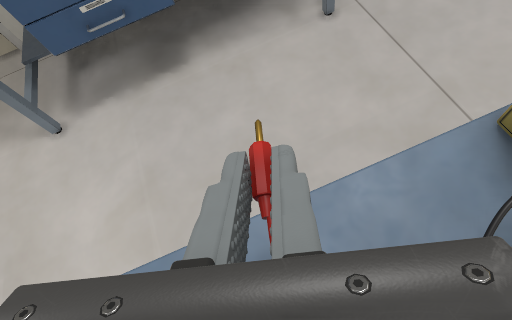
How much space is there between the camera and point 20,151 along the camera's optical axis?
1.415 meters

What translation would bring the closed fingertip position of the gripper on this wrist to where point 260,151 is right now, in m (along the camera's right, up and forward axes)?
(-0.001, 0.007, -0.001)

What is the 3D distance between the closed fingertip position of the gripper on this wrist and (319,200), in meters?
0.111

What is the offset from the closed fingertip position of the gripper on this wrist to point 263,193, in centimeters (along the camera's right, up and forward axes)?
(0.0, -1.3, -1.1)

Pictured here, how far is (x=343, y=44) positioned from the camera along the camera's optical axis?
132.5 cm

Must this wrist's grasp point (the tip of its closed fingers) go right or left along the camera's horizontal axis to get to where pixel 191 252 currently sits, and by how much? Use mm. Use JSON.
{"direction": "left", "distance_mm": 23}

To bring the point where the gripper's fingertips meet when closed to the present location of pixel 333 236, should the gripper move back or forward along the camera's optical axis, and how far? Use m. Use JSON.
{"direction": "forward", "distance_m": 0.079}

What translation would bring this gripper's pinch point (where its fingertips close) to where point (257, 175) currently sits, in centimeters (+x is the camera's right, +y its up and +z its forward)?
(-0.2, -0.5, -0.7)

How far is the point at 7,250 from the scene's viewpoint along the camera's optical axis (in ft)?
3.870

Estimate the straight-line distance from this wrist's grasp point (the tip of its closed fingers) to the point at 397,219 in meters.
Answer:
0.137

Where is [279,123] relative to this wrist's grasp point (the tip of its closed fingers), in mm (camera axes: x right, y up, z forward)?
(92, 151, 1049)

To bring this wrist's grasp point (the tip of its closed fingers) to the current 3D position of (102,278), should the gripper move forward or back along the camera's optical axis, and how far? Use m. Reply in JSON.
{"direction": "back", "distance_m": 0.083}

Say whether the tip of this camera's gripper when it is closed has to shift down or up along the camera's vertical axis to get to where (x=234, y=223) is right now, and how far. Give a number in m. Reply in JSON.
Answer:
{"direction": "down", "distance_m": 0.019}

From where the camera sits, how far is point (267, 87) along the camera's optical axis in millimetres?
1298

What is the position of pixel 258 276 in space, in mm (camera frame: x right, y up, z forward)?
(1, -24, 62)

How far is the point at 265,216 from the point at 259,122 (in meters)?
0.054

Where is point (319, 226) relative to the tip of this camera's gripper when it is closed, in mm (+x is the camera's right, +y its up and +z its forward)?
(48, -51, 85)

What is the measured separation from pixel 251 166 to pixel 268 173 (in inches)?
0.43

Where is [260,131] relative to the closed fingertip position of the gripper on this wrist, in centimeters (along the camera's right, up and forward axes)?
(-0.1, 1.8, 1.0)
